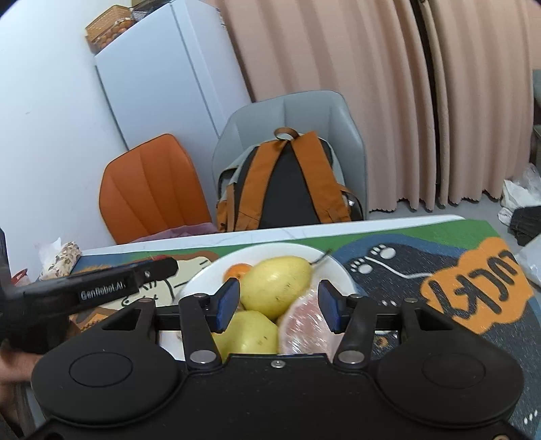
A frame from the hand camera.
Prompt: is the spot at pixel x=373, y=45 behind the spot at pixel x=258, y=212 depth-wise
Response: yes

Prompt: Roughly how far is the spot at pixel x=425, y=106 from the spot at pixel x=132, y=316 in the actual scene?
Response: approx. 1.426 m

Prompt: Tell me the distance between the spot at pixel x=132, y=94 and the spot at pixel x=115, y=61.
Response: approx. 0.197 m

Prompt: Tell me how far into the scene the spot at pixel x=196, y=258 sits, measured from the camera.
Response: approx. 0.402 m

Prompt: Please estimate how far the spot at pixel x=373, y=45 lies from the spot at pixel x=258, y=212.
Response: approx. 1.057 m

Prompt: Seen from the camera, which is farther off, the spot at pixel x=132, y=94 or the spot at pixel x=425, y=106?
Response: the spot at pixel x=425, y=106

Prompt: checking depth order, the spot at pixel x=115, y=61 or the spot at pixel x=132, y=316 nearer the camera?
Response: the spot at pixel x=132, y=316

